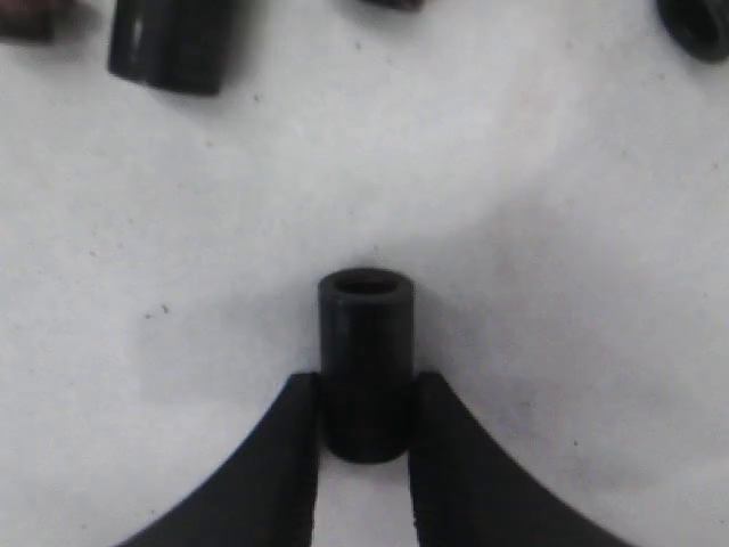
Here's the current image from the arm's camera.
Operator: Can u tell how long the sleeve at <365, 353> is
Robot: 3.8 cm
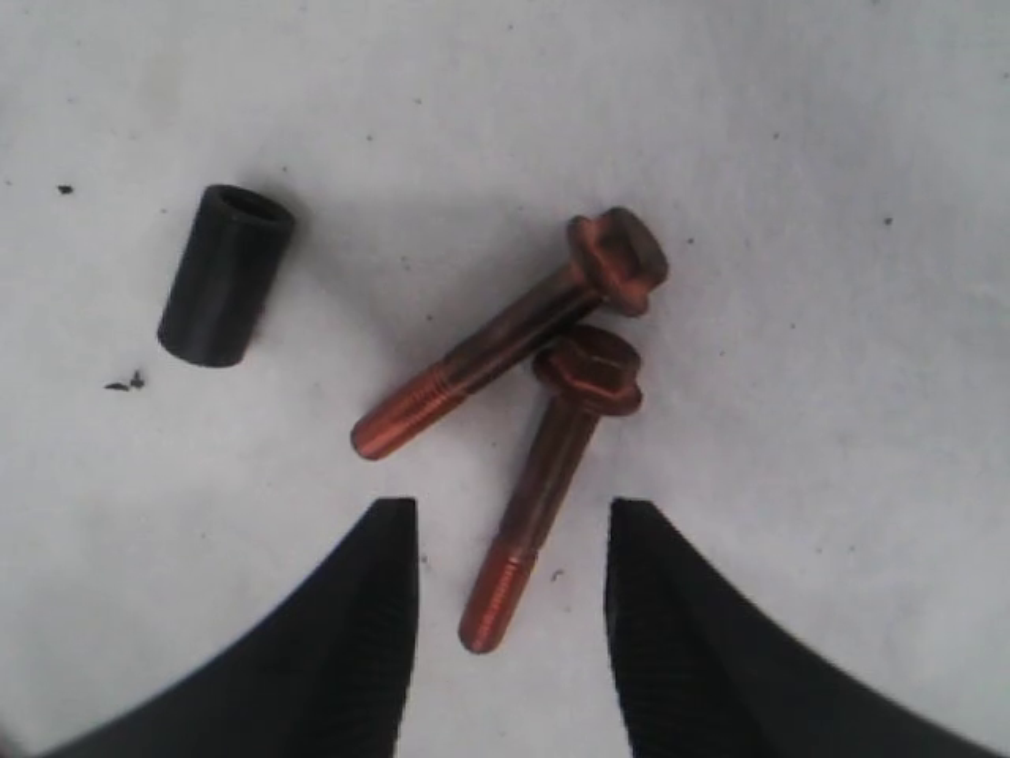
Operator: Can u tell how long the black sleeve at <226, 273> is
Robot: 3.6 cm
